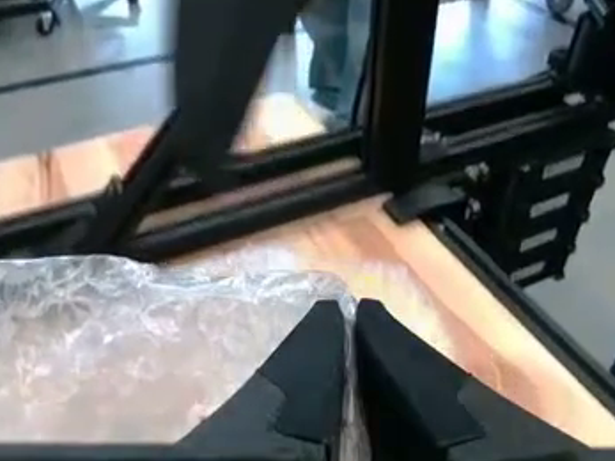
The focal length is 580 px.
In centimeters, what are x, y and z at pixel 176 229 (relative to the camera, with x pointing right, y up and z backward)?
(-9.1, 0.1, -39.8)

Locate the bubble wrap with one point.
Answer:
[29, 350]

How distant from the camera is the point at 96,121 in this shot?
201.0cm

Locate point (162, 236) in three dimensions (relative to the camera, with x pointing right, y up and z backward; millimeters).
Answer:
(-100, -4, -394)

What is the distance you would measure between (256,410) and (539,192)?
503mm

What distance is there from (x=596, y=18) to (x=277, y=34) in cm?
49.0

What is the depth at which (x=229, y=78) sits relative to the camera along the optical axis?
8.9cm

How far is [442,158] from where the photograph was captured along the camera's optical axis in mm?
452

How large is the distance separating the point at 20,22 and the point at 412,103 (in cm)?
286.7

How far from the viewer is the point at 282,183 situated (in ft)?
1.46

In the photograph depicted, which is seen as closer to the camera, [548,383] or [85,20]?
[548,383]

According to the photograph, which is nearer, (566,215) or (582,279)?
(566,215)

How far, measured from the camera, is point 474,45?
2381 millimetres

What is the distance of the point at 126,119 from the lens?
202.1cm

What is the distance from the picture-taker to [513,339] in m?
0.34

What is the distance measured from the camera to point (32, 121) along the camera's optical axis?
2.01 m

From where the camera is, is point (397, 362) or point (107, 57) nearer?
point (397, 362)

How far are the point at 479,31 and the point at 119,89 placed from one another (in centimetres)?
153.1
